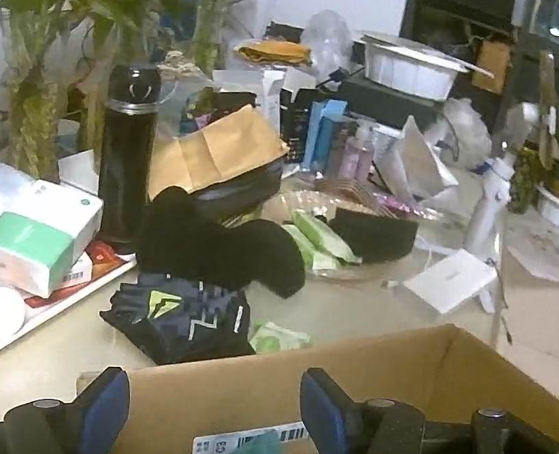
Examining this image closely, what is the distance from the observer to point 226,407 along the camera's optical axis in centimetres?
27.2

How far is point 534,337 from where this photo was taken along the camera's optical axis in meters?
1.408

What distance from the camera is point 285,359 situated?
28.3 cm

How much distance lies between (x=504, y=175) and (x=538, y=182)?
3.781 ft

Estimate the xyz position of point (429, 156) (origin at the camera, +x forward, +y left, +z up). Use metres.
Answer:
(0.908, -0.281, 0.133)

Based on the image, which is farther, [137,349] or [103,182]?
[103,182]

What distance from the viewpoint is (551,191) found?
1667 millimetres

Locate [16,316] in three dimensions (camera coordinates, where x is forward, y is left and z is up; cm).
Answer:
(43.0, 25.0, -8.4)

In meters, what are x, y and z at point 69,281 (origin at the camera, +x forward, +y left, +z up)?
(0.527, 0.234, -0.059)

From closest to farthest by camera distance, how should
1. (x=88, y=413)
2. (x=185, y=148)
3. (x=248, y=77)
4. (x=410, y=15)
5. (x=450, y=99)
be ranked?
(x=88, y=413) → (x=185, y=148) → (x=248, y=77) → (x=450, y=99) → (x=410, y=15)

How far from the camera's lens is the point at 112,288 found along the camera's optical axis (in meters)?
0.560

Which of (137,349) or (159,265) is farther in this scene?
(159,265)

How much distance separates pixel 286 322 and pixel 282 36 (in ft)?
4.247

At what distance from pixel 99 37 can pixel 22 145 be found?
0.272 metres

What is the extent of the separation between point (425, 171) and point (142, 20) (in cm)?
56.7

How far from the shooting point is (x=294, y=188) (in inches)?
36.88

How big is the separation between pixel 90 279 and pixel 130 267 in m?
0.056

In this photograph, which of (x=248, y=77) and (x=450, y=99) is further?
(x=450, y=99)

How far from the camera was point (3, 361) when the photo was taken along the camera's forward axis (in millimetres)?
418

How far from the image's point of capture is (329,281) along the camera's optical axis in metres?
0.690

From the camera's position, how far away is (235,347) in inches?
18.67

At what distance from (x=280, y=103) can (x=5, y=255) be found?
0.649 m

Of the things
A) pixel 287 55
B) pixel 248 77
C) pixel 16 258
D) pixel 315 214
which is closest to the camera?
pixel 16 258
